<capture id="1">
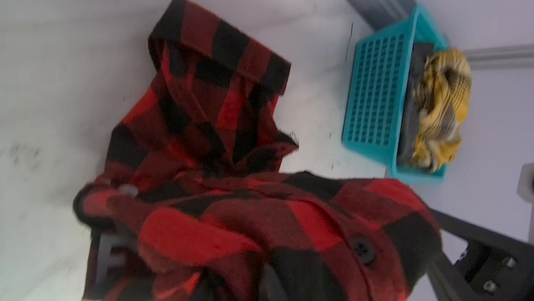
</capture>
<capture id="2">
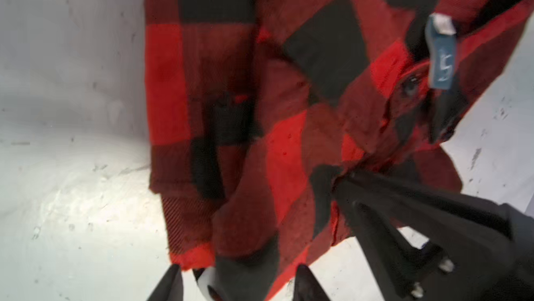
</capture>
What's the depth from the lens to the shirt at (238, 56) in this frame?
10.8 cm
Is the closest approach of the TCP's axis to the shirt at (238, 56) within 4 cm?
no
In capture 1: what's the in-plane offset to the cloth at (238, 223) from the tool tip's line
left 0.1 cm, then up 1.2 cm
